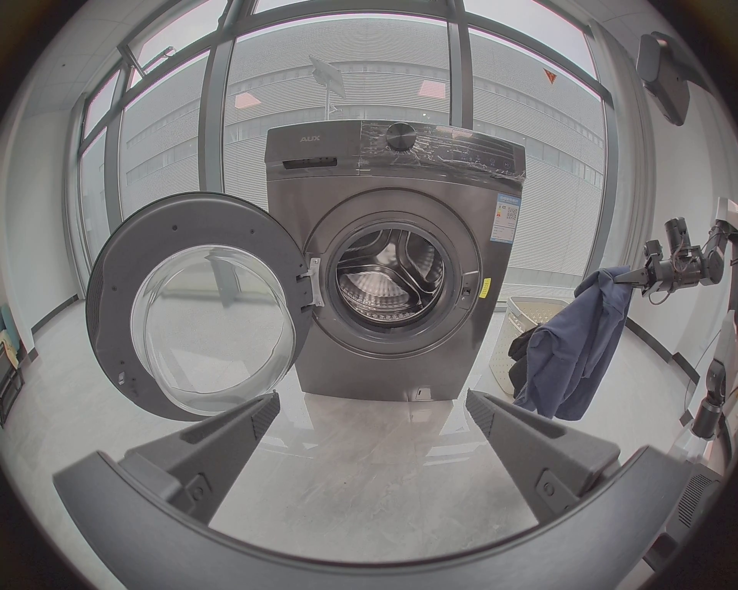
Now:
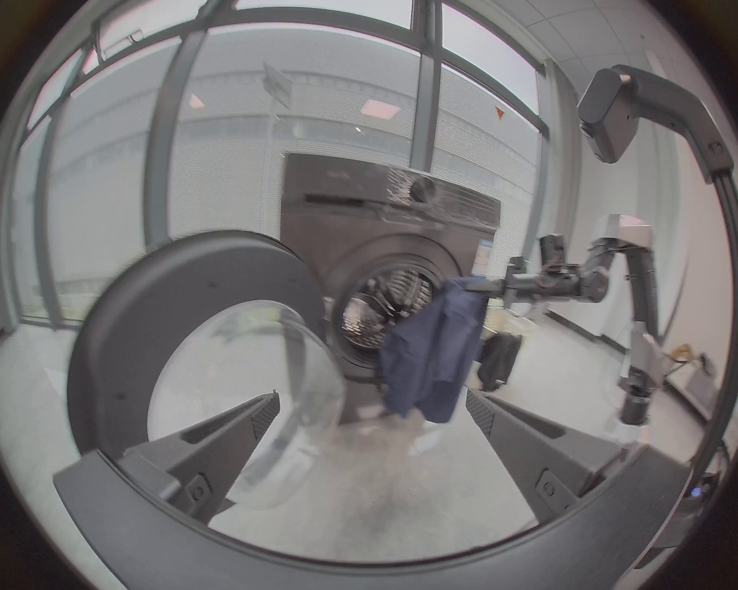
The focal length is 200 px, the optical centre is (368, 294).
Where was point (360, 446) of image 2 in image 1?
[354, 423]
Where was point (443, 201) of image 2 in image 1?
[431, 147]
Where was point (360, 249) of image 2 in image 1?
[340, 207]
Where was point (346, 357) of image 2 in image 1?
[339, 323]
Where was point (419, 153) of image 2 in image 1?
[457, 124]
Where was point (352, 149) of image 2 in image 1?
hidden
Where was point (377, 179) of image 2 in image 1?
[349, 136]
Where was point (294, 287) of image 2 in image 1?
[253, 235]
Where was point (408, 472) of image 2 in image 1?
[392, 465]
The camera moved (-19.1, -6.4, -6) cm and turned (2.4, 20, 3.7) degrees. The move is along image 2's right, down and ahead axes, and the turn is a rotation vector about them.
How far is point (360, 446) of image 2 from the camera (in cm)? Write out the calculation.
In image 1: (354, 423)
Lens distortion: too large to triangulate
Depth by eye ≈ 60.0 cm
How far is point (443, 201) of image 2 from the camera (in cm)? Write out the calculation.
In image 1: (431, 147)
Lens distortion: too large to triangulate
Depth by eye ≈ 42.6 cm
